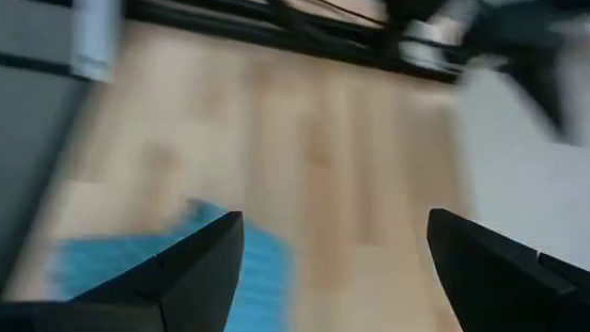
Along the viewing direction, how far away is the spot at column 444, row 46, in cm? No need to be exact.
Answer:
56cm
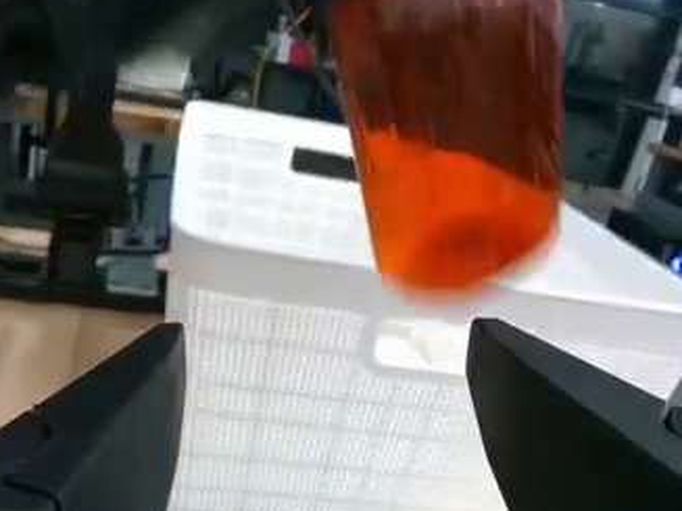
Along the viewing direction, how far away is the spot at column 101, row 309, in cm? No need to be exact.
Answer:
67cm
